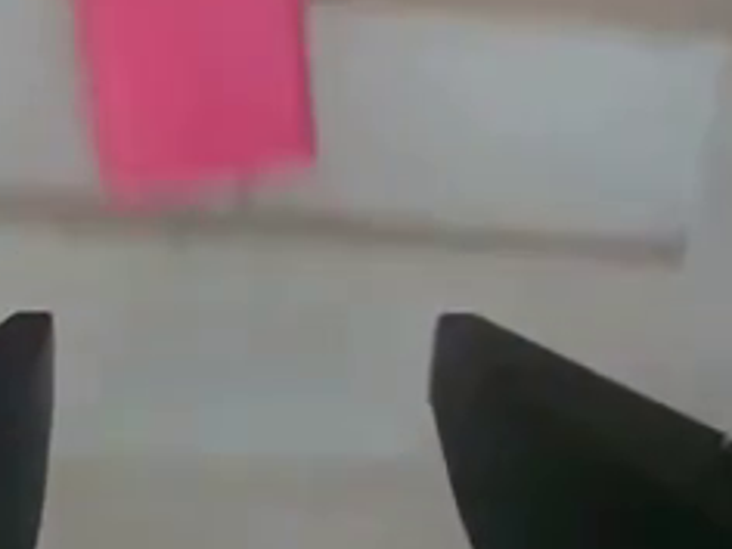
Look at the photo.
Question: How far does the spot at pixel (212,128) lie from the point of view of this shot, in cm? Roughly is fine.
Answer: About 15 centimeters

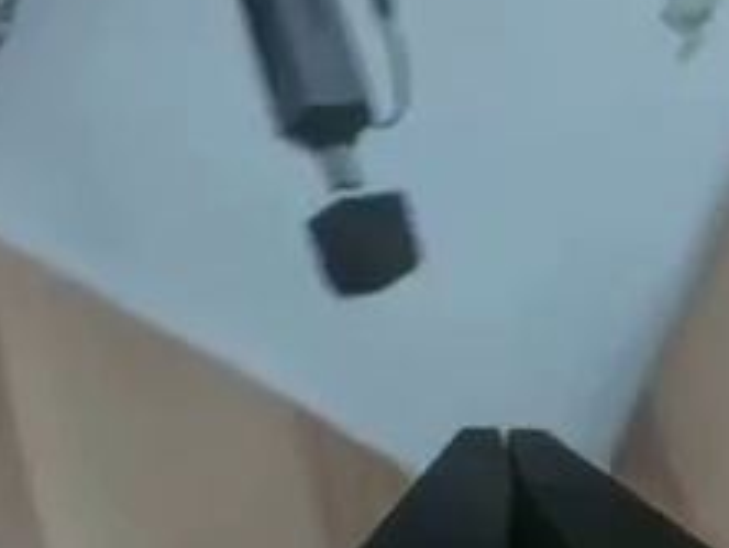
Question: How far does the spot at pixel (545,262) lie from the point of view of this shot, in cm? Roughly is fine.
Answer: About 13 centimeters

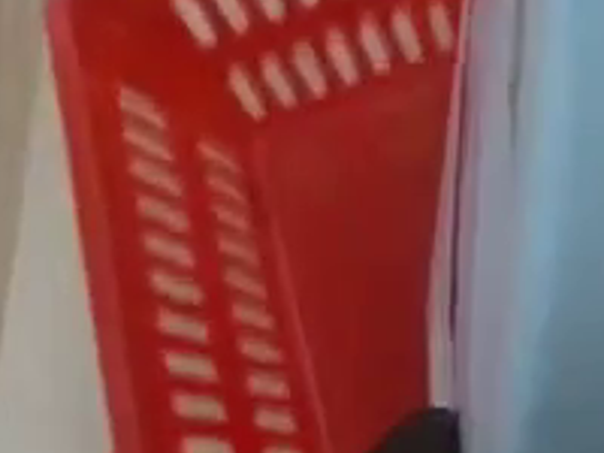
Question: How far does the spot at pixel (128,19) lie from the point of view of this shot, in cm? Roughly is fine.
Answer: About 19 centimeters

